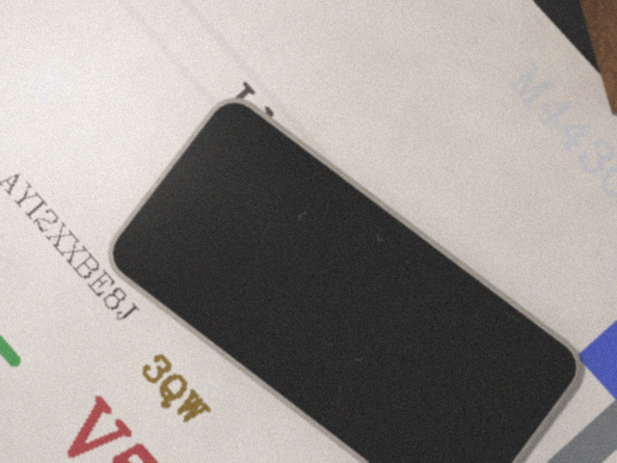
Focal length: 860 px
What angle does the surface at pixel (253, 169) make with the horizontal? 0 deg.
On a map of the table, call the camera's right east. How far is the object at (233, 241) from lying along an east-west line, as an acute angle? 37 deg.
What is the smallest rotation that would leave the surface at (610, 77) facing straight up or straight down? 90 deg.
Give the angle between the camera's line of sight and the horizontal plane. 87 deg.
